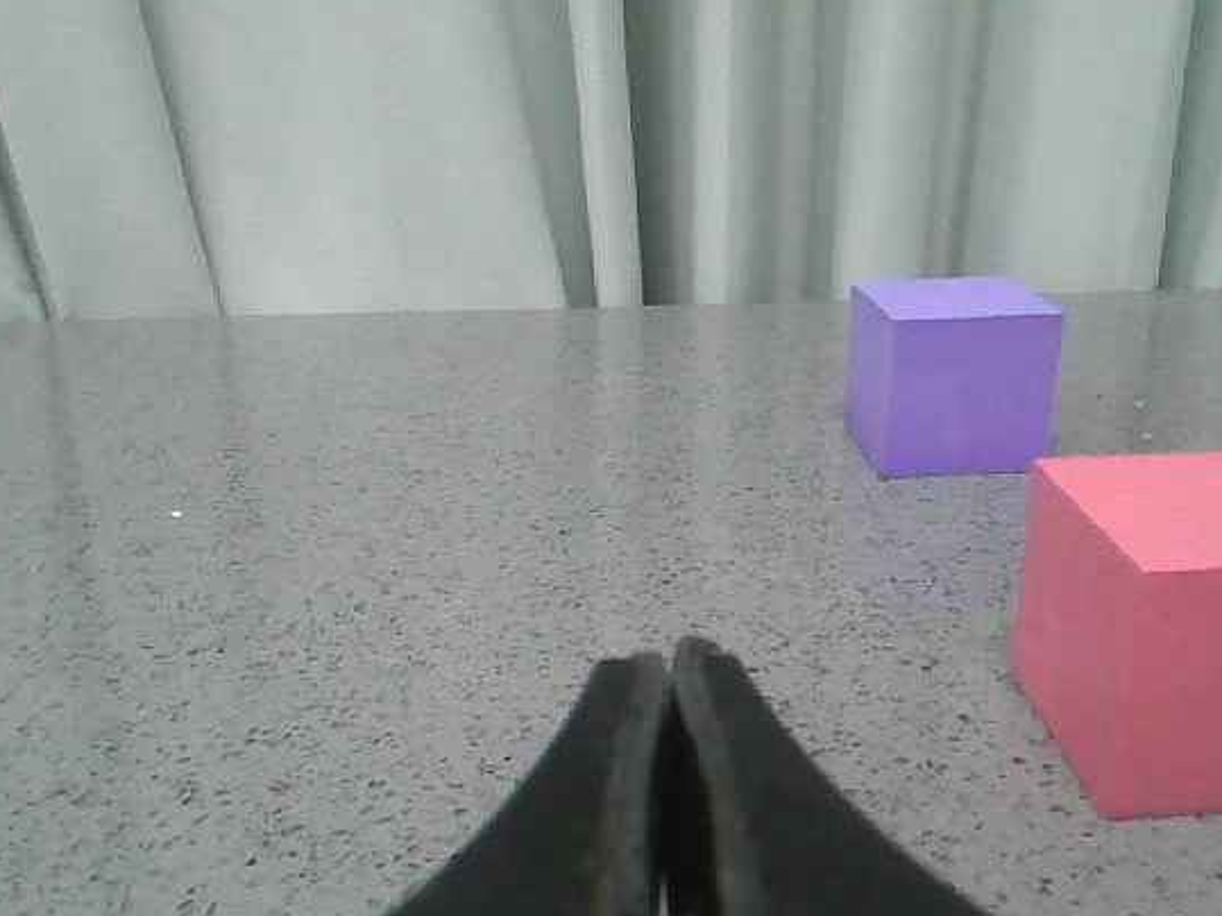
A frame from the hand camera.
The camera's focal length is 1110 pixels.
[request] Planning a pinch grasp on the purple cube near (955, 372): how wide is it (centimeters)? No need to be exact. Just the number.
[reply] 8
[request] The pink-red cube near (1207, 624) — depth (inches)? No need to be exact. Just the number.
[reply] 9
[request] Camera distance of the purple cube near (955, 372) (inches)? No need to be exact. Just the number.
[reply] 15
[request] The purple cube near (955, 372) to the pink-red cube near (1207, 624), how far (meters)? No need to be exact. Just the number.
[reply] 0.18
